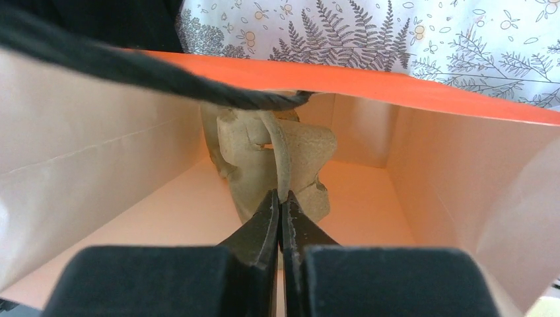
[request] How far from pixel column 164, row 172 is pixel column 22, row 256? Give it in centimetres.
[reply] 11.0 centimetres
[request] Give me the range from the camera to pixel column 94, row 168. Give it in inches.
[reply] 7.4 inches
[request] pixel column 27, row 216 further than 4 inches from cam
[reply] yes
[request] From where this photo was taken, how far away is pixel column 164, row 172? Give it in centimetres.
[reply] 25.1 centimetres
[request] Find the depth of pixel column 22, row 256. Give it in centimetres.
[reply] 16.1 centimetres
